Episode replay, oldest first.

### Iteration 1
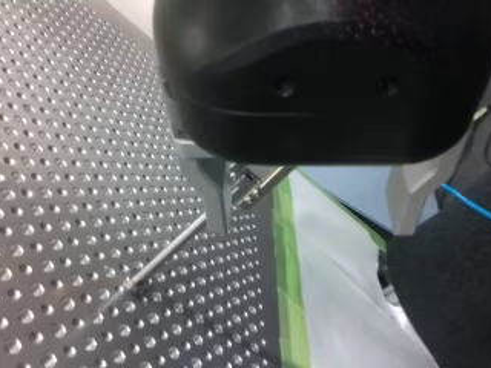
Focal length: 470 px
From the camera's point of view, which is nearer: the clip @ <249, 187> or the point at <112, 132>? The clip @ <249, 187> is the nearer one.
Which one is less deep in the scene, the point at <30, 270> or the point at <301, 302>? It's the point at <30, 270>.
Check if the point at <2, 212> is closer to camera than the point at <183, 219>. yes

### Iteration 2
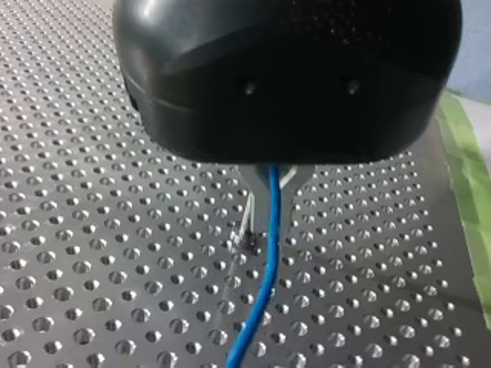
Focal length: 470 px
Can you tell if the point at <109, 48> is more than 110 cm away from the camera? no
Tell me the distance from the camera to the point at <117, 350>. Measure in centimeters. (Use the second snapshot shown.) Approximately 21.2 cm.

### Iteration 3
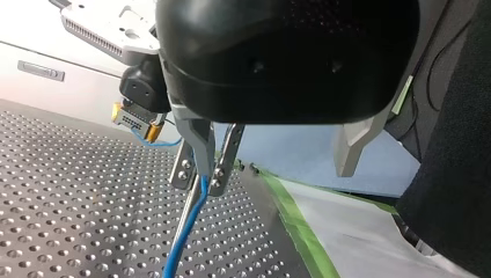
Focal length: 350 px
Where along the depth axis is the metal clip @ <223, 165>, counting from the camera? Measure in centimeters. About 20.0 cm.
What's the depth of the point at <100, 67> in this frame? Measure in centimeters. Depth: 100.8 cm.
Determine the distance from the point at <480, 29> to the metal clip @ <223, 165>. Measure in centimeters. Around 70.0 cm.
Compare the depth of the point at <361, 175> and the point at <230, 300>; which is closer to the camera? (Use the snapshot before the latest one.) The point at <230, 300> is closest.
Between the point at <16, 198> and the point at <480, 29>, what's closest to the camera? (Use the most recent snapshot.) The point at <16, 198> is the nearer one.
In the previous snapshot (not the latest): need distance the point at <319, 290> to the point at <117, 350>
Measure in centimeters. ~12.0 cm
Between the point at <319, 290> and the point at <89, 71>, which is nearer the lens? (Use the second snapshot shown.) The point at <319, 290> is in front.
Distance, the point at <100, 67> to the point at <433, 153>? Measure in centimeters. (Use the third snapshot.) The distance is about 88.5 cm.
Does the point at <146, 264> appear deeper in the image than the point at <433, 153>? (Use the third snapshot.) no
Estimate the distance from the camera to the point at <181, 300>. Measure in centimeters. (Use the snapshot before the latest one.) Estimated at 24.4 cm.
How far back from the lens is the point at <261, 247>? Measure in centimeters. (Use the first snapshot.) It's 51.6 cm away.
